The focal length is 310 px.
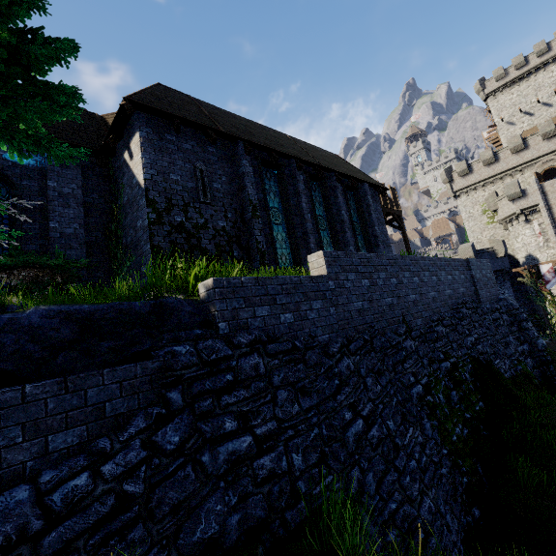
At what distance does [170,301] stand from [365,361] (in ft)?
14.9

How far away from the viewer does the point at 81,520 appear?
3104 millimetres

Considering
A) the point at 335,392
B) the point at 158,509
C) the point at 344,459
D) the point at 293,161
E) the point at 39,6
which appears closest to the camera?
the point at 158,509

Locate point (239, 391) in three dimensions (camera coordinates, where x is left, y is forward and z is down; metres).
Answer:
(0.59, 4.74, 1.71)

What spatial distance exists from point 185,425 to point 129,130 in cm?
1039

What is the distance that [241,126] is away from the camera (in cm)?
1387

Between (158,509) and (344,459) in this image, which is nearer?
(158,509)

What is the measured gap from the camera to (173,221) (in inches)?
393

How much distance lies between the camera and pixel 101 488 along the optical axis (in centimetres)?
329

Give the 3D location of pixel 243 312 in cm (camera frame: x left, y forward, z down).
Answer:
(60, 536, 59)

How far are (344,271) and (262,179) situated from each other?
685cm

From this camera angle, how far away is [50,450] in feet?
11.0

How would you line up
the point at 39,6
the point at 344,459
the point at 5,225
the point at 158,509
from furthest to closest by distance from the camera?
1. the point at 5,225
2. the point at 344,459
3. the point at 39,6
4. the point at 158,509

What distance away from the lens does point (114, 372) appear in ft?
12.8

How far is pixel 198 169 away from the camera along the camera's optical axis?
36.1 feet

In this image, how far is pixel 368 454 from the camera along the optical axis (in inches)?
236

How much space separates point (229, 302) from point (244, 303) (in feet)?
0.97

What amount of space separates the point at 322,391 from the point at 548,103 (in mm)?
58787

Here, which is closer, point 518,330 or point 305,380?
point 305,380

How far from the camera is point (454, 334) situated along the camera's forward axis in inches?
420

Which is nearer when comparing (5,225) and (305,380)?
(305,380)

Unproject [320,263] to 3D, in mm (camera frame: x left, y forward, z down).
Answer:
(-999, 7281, -350)

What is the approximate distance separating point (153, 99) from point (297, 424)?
1118cm
